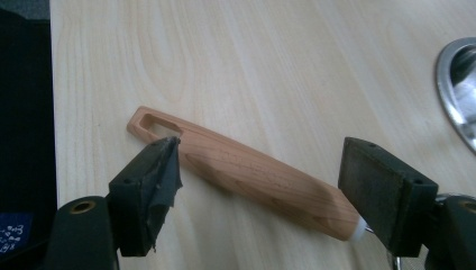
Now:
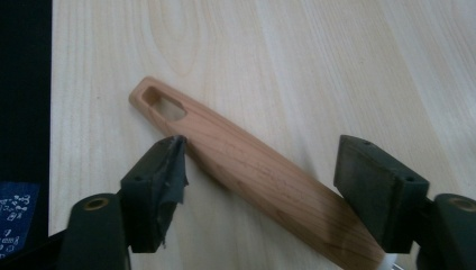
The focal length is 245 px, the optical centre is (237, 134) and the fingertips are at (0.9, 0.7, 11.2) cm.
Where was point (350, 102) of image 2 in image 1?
[317, 117]
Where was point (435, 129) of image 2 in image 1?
[386, 135]
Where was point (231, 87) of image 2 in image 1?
[217, 109]
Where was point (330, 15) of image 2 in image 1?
[294, 46]
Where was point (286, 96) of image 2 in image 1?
[264, 114]
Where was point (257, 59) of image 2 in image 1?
[237, 85]
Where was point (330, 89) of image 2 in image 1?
[300, 107]
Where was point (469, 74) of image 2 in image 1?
[407, 90]
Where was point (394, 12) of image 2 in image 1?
[345, 43]
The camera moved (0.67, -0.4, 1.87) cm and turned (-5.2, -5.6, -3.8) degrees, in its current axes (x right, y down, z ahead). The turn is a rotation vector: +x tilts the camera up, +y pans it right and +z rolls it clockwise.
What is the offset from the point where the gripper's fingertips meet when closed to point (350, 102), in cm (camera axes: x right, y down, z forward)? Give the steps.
In image 1: (317, 117)
Lens distortion: small
Corrected for the turn = (317, 117) rotated by (5.2, 5.6, 3.8) degrees = (347, 100)
Parallax in x = 347 - 350 = -3 px, too small to triangulate
Estimated depth ≈ 13.0 cm
Right of the camera = (x - centre x) * depth / focal length = (350 - 237) * 13.0 / 245 = 6.0 cm
Down from the camera = (y - centre y) * depth / focal length = (102 - 134) * 13.0 / 245 = -1.7 cm
Offset = (right, down, depth) - fingertips = (6.0, -1.7, 13.0) - (0.9, 0.7, 11.2) = (5.1, -2.4, 1.8) cm
Between the fingers? no
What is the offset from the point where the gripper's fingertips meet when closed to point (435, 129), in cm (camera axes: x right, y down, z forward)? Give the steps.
In image 1: (386, 135)
Lens distortion: small
Corrected for the turn = (386, 135) rotated by (5.2, 5.6, 3.8) degrees = (422, 123)
Parallax in x = 422 - 435 = -13 px
Pixels from centre = 422 - 237 = 185 px
Depth = (focal length * move right - pixels from centre * move ahead) / parallax = (245 * 0.67 - 185 * 1.87) / (-13) = (164.15 - 345.95) / (-13) = -181.8 / (-13) = 14.0 cm
Right of the camera = (x - centre x) * depth / focal length = (435 - 237) * 14.0 / 245 = 11.3 cm
Down from the camera = (y - centre y) * depth / focal length = (129 - 134) * 14.0 / 245 = -0.3 cm
Offset = (right, down, depth) - fingertips = (11.3, -0.3, 14.0) - (0.9, 0.7, 11.2) = (10.4, -1.0, 2.8) cm
Between the fingers? no
